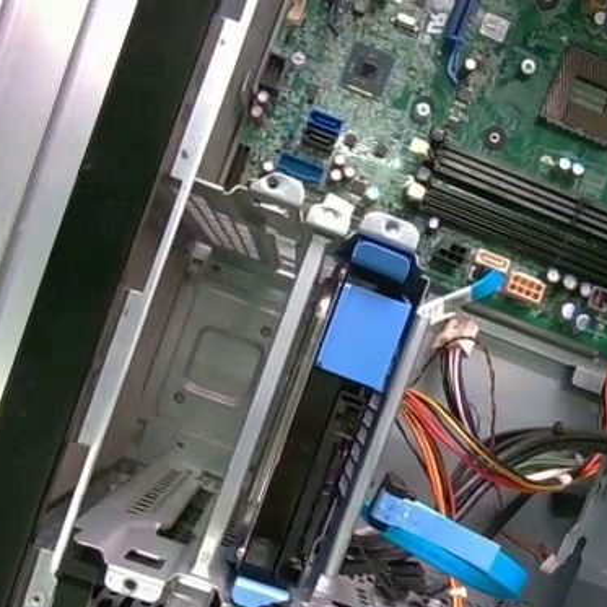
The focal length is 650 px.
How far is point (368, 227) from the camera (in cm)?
18.6
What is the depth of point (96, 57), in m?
0.333
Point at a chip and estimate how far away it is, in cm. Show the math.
Position in the image: (593, 88)
Edge pixels: (575, 132), (605, 59)
Span in pixels = √((605 − 575)² + (132 − 59)²) = 79 px
Physical span ≈ 4.0 cm
Distance = focal length × physical span ÷ span in pixels = 650 × 4.0 ÷ 79 = 32.9 cm
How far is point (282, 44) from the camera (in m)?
0.320
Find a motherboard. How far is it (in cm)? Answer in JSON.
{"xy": [485, 121], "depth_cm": 33.0}
